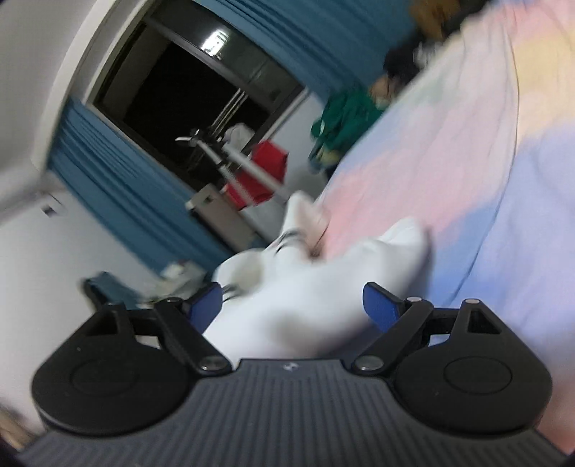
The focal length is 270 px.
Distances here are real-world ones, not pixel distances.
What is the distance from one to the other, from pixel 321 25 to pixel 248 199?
1.196 metres

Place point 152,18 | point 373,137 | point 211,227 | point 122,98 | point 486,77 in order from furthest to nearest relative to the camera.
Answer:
point 122,98, point 152,18, point 211,227, point 373,137, point 486,77

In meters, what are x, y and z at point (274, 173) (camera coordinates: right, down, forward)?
(-0.104, -0.294, 1.483)

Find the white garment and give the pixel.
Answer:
(305, 294)

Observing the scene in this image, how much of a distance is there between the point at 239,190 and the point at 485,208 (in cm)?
119.9

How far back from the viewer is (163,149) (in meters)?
2.029

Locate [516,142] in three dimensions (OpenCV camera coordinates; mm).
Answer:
(266, -99, 224)

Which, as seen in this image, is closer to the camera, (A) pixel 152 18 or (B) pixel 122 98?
(A) pixel 152 18

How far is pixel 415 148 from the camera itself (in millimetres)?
418

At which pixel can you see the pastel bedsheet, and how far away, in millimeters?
(467,162), 290 millimeters

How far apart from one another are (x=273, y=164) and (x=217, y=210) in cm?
40.9

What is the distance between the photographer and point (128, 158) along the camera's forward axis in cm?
177.3

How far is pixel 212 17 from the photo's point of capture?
1.471 meters

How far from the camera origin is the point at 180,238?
203.6 cm

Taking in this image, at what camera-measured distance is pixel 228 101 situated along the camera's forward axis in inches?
71.96

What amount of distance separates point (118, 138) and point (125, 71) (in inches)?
25.46

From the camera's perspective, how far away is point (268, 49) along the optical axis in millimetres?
1391

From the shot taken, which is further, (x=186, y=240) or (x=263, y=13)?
(x=186, y=240)

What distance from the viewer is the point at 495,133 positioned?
266 millimetres
